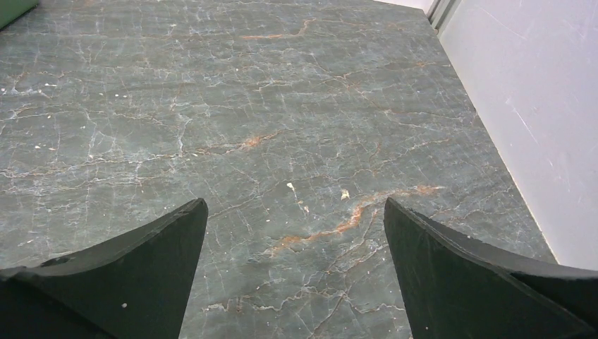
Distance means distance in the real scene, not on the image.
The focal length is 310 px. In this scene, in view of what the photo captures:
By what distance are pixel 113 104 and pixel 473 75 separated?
1.535 feet

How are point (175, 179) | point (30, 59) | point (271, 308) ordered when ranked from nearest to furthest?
1. point (271, 308)
2. point (175, 179)
3. point (30, 59)

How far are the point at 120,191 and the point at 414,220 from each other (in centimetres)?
21.1

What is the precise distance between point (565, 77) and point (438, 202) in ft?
0.669

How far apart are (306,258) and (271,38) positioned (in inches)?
11.11

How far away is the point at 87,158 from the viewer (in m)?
0.239

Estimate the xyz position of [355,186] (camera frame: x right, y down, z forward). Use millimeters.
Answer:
(51, 14, 269)

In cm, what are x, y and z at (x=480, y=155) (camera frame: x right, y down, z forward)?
(19.5, -1.6, 32.2)

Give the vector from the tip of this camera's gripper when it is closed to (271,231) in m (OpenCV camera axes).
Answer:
(-0.018, 0.029, 0.082)

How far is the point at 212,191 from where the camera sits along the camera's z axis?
24.2 cm

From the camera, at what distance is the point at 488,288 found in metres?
0.069

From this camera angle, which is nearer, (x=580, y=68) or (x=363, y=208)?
(x=363, y=208)

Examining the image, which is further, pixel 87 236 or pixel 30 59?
pixel 30 59

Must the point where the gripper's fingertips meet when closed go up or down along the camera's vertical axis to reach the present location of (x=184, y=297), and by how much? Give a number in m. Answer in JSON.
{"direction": "down", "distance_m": 0.034}

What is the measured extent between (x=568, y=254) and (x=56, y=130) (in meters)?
0.488

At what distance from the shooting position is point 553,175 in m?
0.322

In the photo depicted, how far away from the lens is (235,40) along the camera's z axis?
0.365m

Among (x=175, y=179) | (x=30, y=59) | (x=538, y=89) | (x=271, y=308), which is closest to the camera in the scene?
(x=271, y=308)

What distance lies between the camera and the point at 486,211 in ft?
0.919

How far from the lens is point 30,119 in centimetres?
25.1

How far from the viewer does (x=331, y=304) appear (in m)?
0.207

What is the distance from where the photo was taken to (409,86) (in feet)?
1.225

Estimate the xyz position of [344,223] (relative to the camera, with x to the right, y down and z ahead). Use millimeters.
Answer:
(38, 43, 246)

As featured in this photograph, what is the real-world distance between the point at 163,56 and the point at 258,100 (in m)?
0.116

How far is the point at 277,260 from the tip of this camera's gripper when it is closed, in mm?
85

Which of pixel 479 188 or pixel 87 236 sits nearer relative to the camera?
pixel 87 236

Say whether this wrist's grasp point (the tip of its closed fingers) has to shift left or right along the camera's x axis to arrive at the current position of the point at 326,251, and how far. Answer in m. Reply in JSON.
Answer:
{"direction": "right", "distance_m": 0.023}
